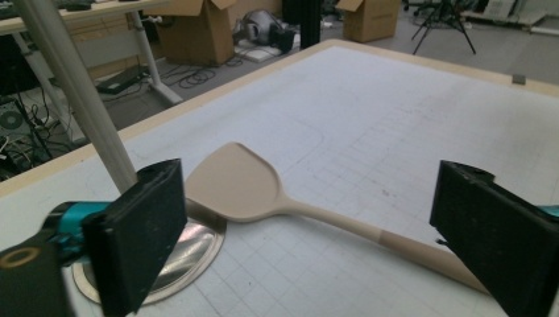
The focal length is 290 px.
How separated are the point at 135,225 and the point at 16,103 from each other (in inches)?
67.22

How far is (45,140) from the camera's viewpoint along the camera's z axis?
1.57 metres

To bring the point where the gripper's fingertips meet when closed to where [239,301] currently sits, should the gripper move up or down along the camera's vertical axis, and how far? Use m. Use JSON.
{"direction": "down", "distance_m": 0.111}

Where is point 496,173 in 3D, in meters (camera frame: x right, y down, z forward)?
(0.259, 0.018, 0.339)

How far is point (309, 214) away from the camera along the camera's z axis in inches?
11.52

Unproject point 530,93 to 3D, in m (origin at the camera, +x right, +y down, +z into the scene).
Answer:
(0.434, -0.113, 0.491)

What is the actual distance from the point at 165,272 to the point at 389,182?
0.26 m

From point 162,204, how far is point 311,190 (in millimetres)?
264

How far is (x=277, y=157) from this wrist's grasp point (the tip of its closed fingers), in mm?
268

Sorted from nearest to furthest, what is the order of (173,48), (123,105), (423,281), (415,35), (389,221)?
(423,281) → (389,221) → (123,105) → (173,48) → (415,35)

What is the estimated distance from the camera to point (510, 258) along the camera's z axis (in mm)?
64

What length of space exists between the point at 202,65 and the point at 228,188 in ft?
7.67

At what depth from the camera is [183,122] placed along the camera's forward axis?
46.5 cm

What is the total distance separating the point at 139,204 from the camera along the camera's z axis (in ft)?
0.22

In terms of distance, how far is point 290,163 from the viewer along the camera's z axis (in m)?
0.37

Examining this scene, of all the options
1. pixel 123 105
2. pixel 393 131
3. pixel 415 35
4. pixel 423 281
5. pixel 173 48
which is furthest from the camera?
pixel 415 35

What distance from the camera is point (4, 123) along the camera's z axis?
1.26 meters

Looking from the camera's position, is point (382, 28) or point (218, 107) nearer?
point (218, 107)

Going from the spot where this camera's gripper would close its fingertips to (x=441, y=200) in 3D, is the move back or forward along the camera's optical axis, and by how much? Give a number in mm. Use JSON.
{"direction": "back", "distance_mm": 23}

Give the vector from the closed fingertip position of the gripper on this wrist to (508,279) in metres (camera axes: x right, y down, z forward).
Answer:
(0.042, 0.020, -0.049)

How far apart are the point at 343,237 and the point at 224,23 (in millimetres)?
2400

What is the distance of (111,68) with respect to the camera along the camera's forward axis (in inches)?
89.24

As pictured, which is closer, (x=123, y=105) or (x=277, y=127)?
(x=277, y=127)

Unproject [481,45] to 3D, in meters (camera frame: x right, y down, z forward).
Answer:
(1.777, -0.992, 2.495)

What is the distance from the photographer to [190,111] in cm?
49.0

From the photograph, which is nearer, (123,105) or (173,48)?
(123,105)

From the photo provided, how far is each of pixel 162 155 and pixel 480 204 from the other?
1.279 ft
